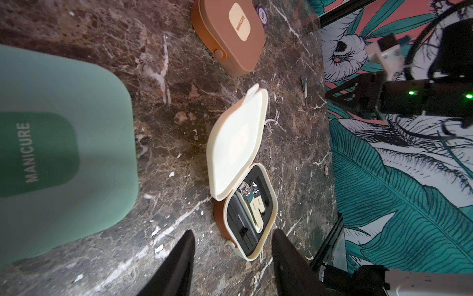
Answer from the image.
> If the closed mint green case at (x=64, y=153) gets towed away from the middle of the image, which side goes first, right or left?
Left
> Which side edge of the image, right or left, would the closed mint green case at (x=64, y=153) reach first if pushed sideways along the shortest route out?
Left
